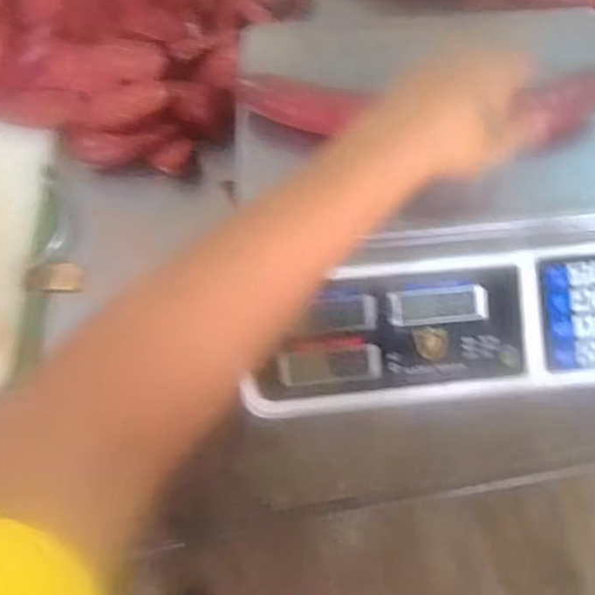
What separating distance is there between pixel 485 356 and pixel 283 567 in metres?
0.940

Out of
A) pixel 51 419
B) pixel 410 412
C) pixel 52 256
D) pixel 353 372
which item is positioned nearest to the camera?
pixel 51 419

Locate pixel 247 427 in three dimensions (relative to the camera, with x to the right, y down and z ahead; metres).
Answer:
(-0.078, 0.227, 1.274)

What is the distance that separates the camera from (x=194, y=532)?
1.239 m

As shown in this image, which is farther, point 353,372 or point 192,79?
point 192,79

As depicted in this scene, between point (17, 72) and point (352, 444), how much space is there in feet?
2.952

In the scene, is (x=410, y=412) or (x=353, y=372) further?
(x=410, y=412)

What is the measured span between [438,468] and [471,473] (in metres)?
0.063

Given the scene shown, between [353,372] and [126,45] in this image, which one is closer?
[353,372]

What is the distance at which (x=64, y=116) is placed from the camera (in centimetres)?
62.0

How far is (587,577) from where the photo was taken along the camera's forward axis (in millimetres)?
1180

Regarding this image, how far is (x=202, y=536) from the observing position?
1243 millimetres

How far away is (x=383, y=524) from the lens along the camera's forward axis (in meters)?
1.270

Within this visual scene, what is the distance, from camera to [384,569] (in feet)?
4.124

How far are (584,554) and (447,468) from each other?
28.5 cm

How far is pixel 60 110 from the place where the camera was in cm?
62.0

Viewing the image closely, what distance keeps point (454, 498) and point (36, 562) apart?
1.144 meters

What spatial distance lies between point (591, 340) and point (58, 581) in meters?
0.350

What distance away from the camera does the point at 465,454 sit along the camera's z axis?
4.127ft

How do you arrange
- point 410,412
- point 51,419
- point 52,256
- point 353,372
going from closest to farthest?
point 51,419 < point 353,372 < point 52,256 < point 410,412

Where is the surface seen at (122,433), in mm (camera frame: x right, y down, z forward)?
(-60, 46, 261)

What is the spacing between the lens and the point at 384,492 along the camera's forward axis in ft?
4.185

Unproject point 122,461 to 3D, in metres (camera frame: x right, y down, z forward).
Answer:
(-0.059, 0.056, 0.260)
